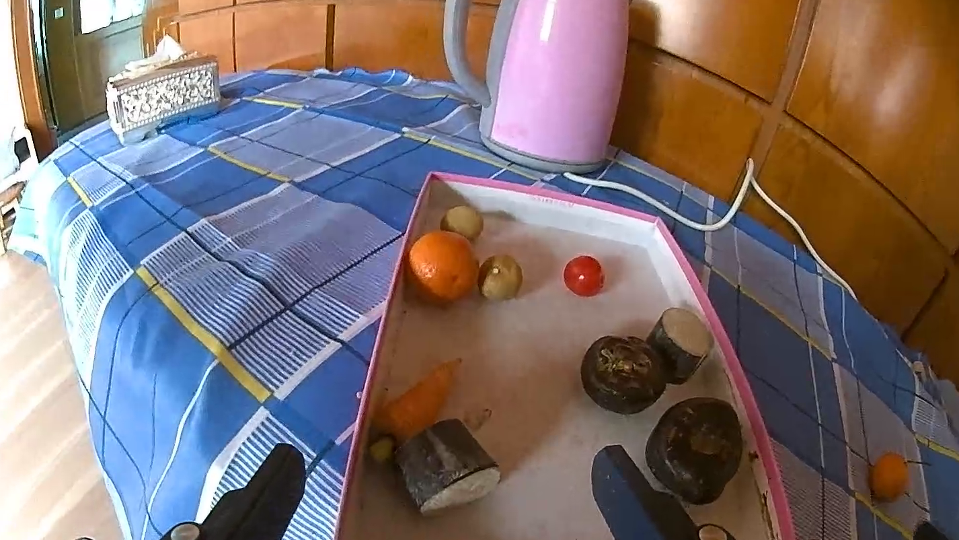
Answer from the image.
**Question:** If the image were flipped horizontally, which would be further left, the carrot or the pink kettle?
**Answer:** The pink kettle

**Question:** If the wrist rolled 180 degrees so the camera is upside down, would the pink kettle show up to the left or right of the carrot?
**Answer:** Left

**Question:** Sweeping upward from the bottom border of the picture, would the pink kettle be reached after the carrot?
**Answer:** Yes

